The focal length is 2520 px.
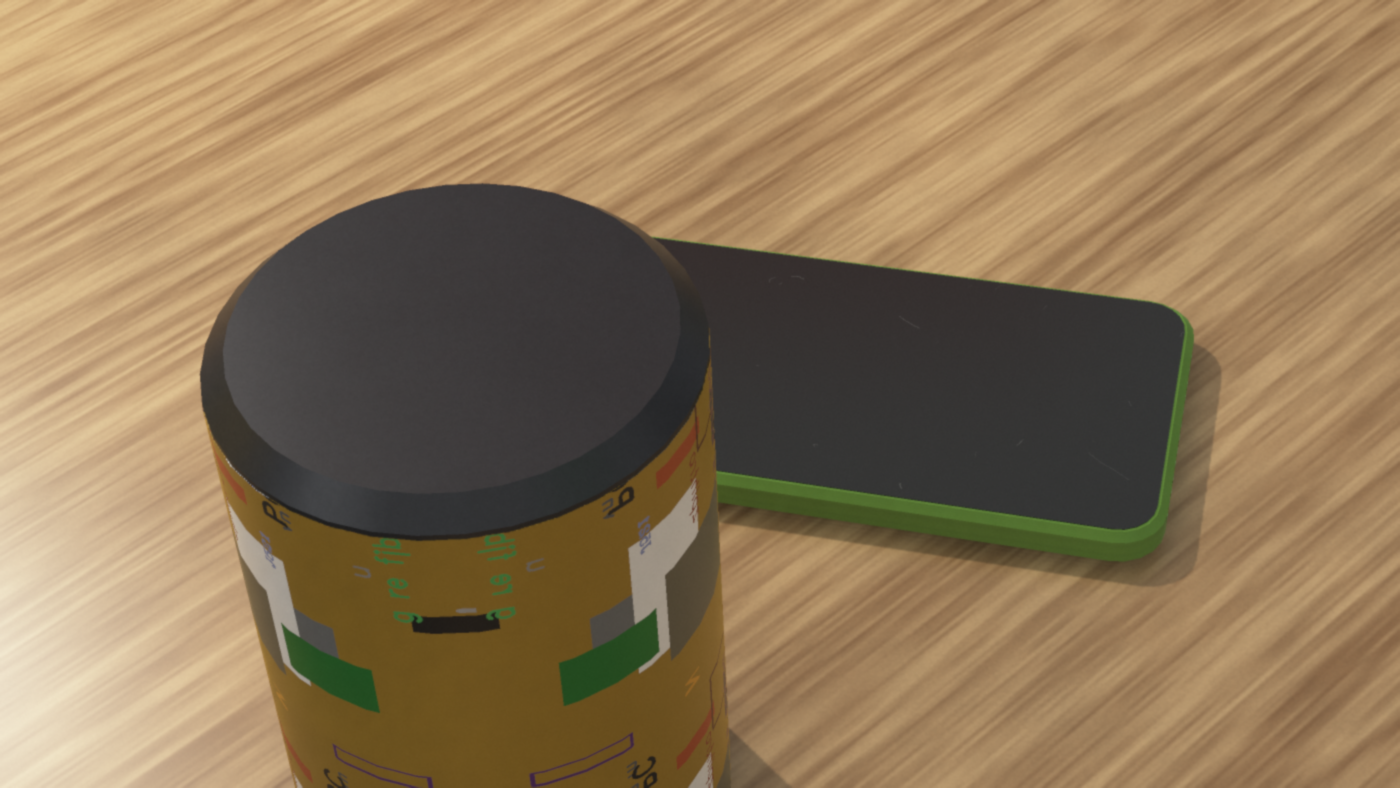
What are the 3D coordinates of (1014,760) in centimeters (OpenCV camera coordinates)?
(5.5, 6.4, 44.0)

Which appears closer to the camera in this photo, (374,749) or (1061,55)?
(374,749)

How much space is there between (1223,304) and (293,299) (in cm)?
22.8

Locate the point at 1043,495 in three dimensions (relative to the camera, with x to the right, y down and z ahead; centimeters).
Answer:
(6.5, 1.9, 47.5)

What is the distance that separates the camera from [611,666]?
0.368 metres

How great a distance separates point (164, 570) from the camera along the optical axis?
1.577 ft

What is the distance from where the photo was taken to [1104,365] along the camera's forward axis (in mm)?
499

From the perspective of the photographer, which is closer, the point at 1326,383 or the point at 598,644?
the point at 598,644

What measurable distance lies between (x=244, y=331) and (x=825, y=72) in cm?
25.0

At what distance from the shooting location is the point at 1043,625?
46.2 cm

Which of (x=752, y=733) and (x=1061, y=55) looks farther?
(x=1061, y=55)

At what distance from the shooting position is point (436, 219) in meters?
0.381

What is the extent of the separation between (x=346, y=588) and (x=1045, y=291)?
8.26 inches

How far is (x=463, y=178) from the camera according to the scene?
563 millimetres

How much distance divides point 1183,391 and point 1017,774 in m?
0.096

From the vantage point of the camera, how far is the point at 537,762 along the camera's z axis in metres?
0.375

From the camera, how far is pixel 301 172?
56.7 centimetres

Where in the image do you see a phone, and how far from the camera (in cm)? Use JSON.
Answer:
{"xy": [942, 401], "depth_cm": 49.4}
